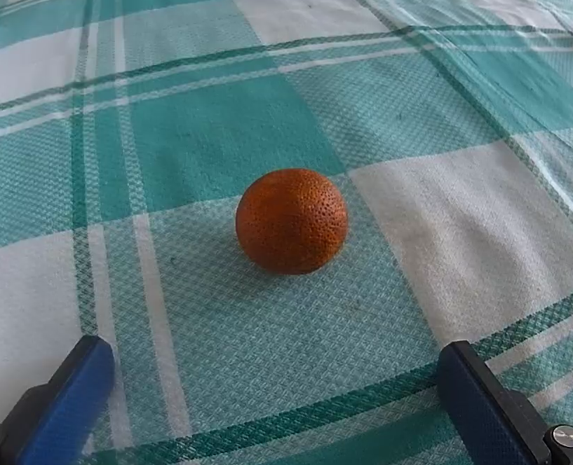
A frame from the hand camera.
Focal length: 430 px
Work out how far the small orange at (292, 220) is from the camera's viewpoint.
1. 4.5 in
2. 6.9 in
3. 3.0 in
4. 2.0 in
1
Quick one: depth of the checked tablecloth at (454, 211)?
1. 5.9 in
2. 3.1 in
1
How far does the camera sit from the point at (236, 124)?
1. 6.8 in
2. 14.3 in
1
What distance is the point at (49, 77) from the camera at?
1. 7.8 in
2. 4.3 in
1
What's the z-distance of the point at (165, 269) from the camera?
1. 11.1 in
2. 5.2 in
2
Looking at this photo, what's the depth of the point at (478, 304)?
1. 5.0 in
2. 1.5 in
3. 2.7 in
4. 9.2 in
1
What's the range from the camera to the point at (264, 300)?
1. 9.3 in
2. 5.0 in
2
